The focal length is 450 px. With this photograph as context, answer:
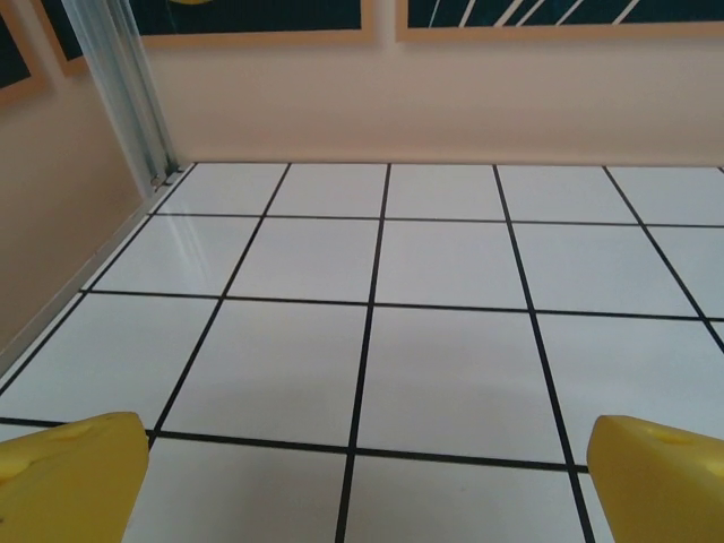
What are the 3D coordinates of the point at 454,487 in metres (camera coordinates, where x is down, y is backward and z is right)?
(0.093, -0.195, 0.041)

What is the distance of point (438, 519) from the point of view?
0.185 metres

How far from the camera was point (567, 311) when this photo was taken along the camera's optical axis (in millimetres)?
274

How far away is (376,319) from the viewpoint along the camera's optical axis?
276 millimetres

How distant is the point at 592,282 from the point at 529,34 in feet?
0.772

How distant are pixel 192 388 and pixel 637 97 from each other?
445mm

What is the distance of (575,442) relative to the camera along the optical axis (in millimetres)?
208

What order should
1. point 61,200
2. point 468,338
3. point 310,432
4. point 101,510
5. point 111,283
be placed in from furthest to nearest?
point 61,200, point 111,283, point 468,338, point 310,432, point 101,510

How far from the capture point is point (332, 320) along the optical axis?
277 millimetres

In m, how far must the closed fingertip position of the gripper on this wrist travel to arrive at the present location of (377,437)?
0.129

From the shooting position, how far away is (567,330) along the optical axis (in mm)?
261

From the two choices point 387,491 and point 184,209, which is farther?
point 184,209

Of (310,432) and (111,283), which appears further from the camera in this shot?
(111,283)

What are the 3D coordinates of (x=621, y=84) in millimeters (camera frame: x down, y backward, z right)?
(-172, -402, 238)

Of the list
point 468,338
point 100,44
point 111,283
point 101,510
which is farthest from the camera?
point 100,44

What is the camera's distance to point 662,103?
0.408 m

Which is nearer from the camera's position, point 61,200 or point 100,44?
point 61,200

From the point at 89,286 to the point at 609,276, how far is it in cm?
35.8

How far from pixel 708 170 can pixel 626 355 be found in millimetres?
266

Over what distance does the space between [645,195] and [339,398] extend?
31.5 cm

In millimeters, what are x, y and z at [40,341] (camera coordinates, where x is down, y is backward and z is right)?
(42, -275, -198)

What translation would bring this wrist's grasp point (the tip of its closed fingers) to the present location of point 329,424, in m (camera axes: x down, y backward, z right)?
(0.041, -0.128, -0.016)

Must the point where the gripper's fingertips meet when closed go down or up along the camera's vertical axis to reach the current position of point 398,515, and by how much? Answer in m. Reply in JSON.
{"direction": "down", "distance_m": 0.067}

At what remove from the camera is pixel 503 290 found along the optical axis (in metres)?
0.291

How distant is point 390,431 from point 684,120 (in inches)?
16.26

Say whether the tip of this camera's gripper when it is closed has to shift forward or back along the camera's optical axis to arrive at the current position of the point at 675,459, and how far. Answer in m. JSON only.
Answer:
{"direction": "back", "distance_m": 0.023}

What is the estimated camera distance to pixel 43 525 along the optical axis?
0.066m
